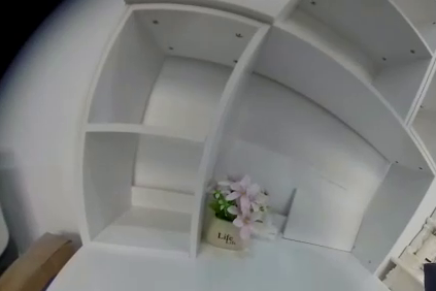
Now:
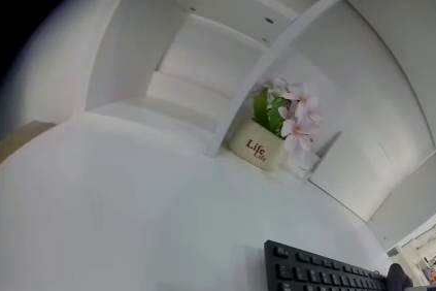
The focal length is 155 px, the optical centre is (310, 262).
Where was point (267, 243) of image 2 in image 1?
out of view
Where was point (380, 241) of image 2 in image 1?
[366, 266]
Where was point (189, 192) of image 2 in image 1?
out of view
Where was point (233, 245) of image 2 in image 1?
out of view
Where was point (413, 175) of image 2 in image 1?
[378, 194]
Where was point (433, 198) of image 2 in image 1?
[401, 209]
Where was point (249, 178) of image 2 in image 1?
[225, 264]
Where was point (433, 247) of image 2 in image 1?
[429, 246]
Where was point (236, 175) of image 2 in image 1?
[214, 268]
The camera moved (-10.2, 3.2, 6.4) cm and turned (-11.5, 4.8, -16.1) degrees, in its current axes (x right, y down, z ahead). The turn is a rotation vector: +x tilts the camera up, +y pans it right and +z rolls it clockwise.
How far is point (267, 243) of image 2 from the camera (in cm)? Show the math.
In image 1: out of view, so can't triangulate
Depth by eye ≈ 14.8 cm
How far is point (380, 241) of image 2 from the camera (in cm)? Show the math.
In image 1: (366, 266)
Lens distortion: small
Without the rotation = (366, 266) rotated by (11.5, -4.8, 16.1) degrees = (353, 249)
Shift in x = 353 - 380 = -27 px
Pixels from centre = 353 - 310 = 43 px
Depth = (focal length · move right - pixels from centre · move ahead) / shift = (155 · (-10.2) - 43 · 6.4) / (-27) = (-1581 - 275.2) / (-27) = -1856.2 / (-27) = 68.7 cm
